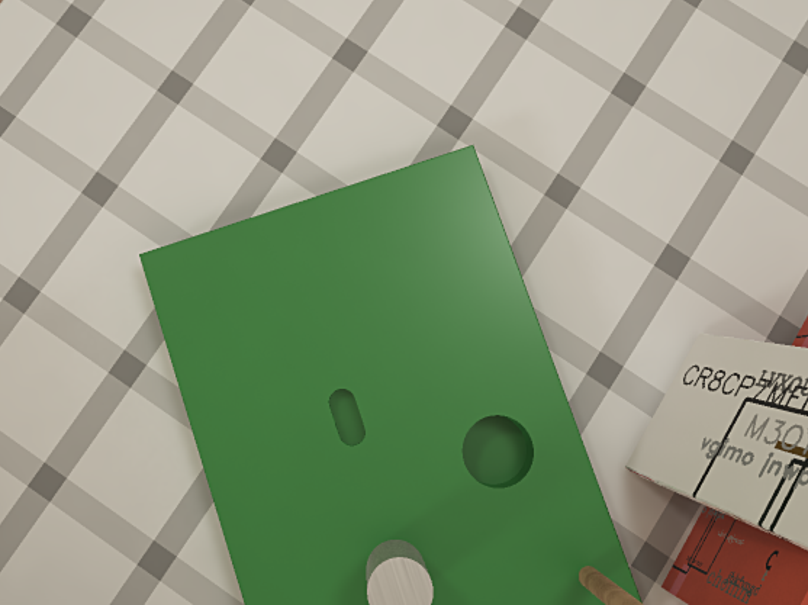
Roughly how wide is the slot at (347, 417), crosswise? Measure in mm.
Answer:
9
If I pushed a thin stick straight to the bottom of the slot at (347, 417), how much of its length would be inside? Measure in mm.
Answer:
5
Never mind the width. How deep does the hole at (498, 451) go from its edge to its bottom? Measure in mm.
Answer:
13
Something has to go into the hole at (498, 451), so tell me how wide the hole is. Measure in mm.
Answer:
24
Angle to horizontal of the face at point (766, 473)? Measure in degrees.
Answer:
73
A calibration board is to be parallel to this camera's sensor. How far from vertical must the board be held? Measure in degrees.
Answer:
83
